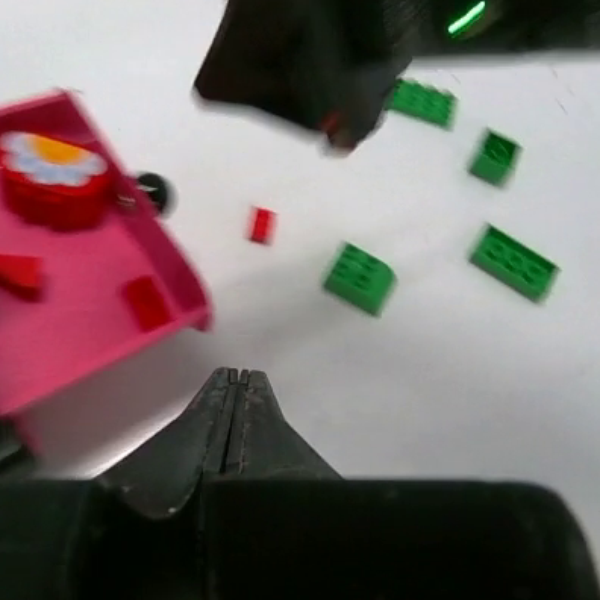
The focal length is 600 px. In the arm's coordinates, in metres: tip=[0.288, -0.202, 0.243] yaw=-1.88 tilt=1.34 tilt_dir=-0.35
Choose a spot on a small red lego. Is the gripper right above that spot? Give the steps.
Small red lego: at (18, 273)
Where the gripper would land: (187, 511)
Offset right in the picture ≈ -0.101 m
Offset up in the picture ≈ 0.108 m
Picture right, in the arm's axes = (cos(yaw), sin(yaw)) = (cos(-1.88), sin(-1.88)) = (-0.304, -0.953)
Picture up, in the arm's axes = (-sin(yaw), cos(yaw)) = (0.953, -0.304)
Move = offset right × picture right + offset up × picture up = -0.101 × (-0.304, -0.953) + 0.108 × (0.953, -0.304) = (0.134, 0.063) m
New position = tip + move = (0.288, -0.202) + (0.134, 0.063) = (0.422, -0.139) m
Length of the move = √(0.134² + 0.063²) = 0.148 m
Lined up (within 0.02 m)? 0.148 ≥ 0.02, so no
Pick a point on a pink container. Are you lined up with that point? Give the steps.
Pink container: at (8, 349)
Where the gripper would land: (187, 511)
Offset right in the picture ≈ -0.100 m
Offset up in the picture ≈ 0.068 m
Picture right, in the arm's axes = (cos(yaw), sin(yaw)) = (cos(-1.88), sin(-1.88)) = (-0.304, -0.953)
Picture up, in the arm's axes = (-sin(yaw), cos(yaw)) = (0.953, -0.304)
Move = offset right × picture right + offset up × picture up = -0.100 × (-0.304, -0.953) + 0.068 × (0.953, -0.304) = (0.095, 0.075) m
New position = tip + move = (0.288, -0.202) + (0.095, 0.075) = (0.383, -0.127) m
Length of the move = √(0.095² + 0.075²) = 0.121 m
Lined up (within 0.02 m)? 0.121 ≥ 0.02, so no
